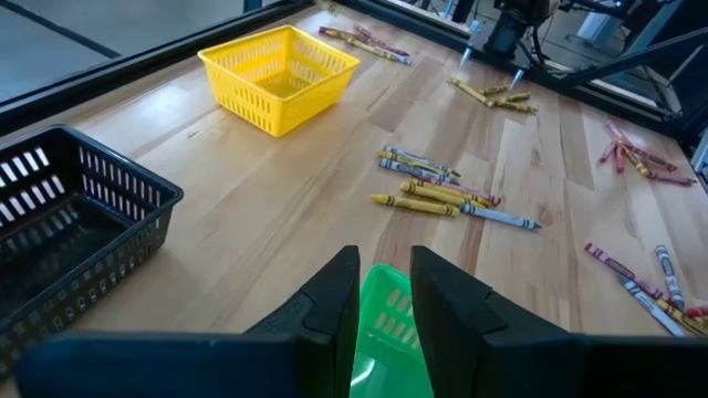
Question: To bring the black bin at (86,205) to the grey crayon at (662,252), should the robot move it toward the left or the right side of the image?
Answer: right

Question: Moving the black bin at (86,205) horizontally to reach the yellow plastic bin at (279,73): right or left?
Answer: right

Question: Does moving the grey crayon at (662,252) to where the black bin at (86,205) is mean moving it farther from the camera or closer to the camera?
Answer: closer

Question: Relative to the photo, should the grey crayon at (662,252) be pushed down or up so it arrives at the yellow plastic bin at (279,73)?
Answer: up

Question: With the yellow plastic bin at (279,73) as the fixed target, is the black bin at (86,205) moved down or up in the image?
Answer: up

